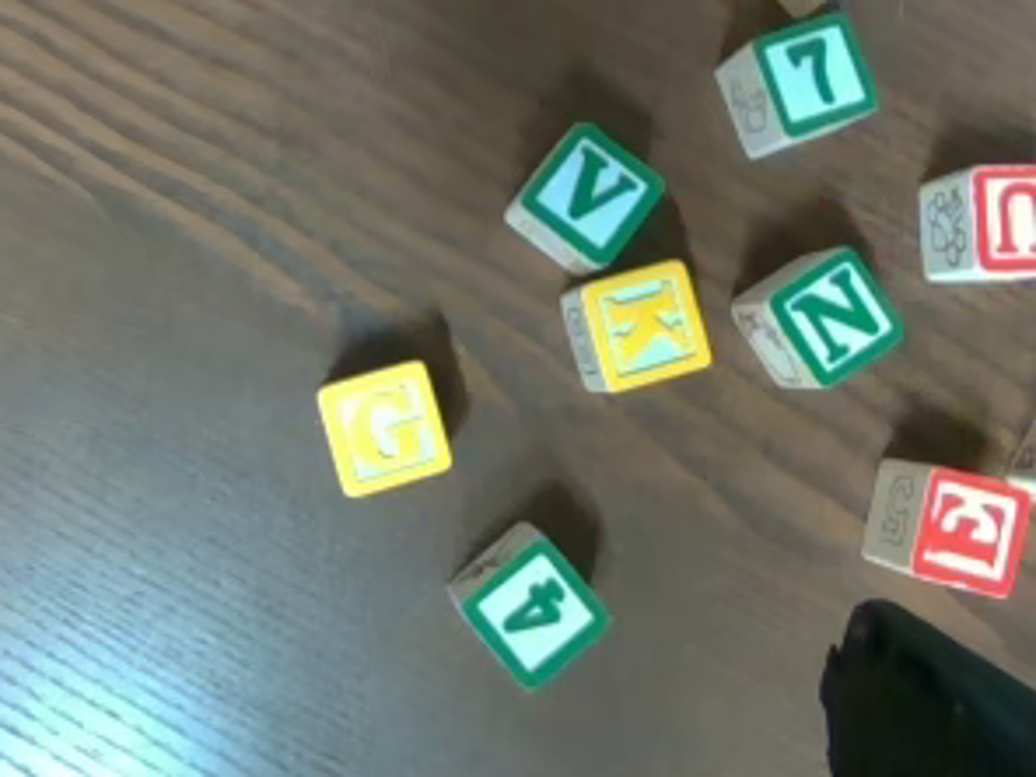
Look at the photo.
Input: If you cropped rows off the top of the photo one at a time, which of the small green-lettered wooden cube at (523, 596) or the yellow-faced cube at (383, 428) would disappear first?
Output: the yellow-faced cube
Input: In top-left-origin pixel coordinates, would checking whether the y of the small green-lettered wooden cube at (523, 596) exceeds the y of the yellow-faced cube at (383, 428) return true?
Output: yes
